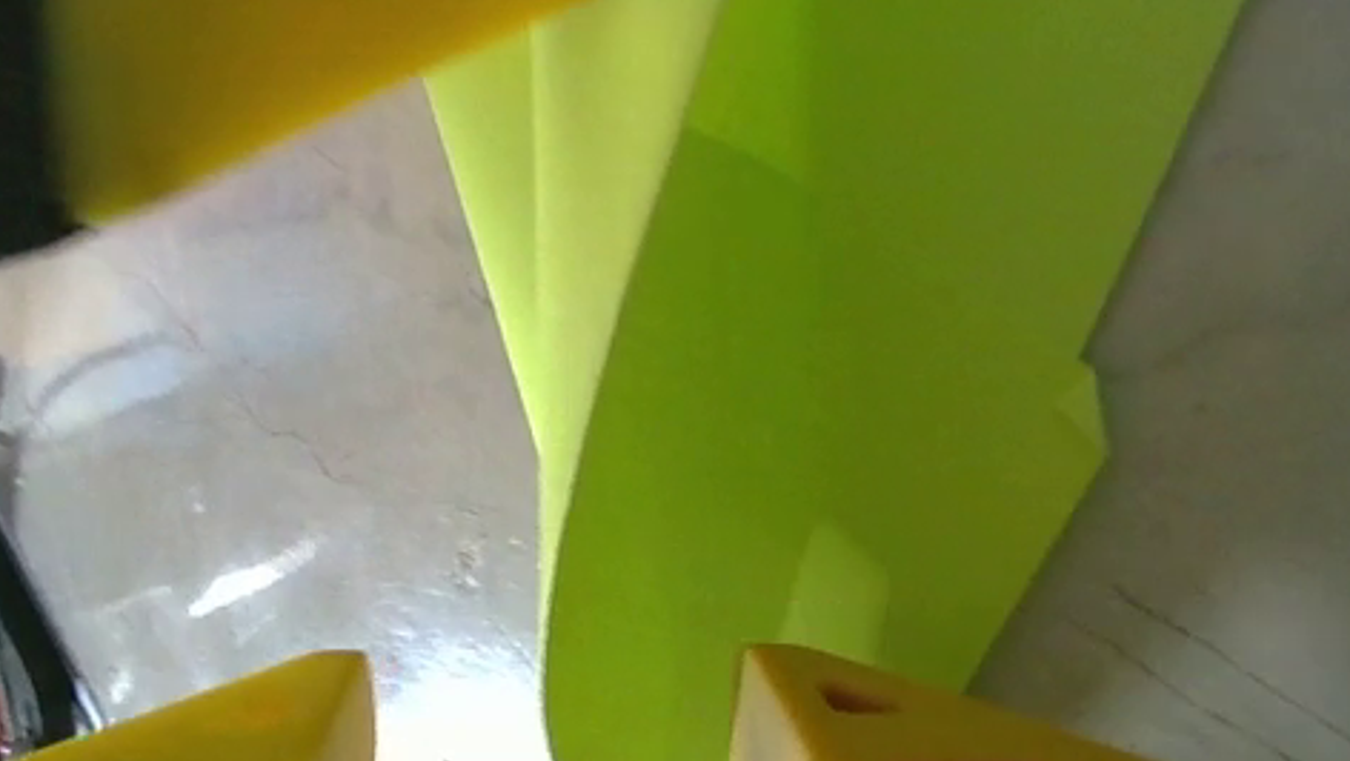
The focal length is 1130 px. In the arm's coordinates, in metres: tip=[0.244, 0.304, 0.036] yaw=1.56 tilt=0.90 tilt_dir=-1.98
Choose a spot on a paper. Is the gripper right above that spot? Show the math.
Paper: pixel (810, 190)
Where the gripper would land: (734, 626)
Gap right in the image ≈ 0.008 m
Gap up in the image ≈ 0.042 m
Image right, in the arm's axes = (cos(yaw), sin(yaw)) = (cos(1.56), sin(1.56)) = (0.011, 1.000)
Image up, in the arm's axes = (-sin(yaw), cos(yaw)) = (-1.000, 0.011)
Move = gap right · image right + gap up · image up = 0.008 · (0.011, 1.000) + 0.042 · (-1.000, 0.011) = (-0.042, 0.008) m
Target = tip + move = (0.244, 0.304) + (-0.042, 0.008) = (0.202, 0.312) m
Distance to move = √((-0.042)² + 0.008²) = 0.043 m
Lined up (within 0.02 m)? 0.043 ≥ 0.02, so no
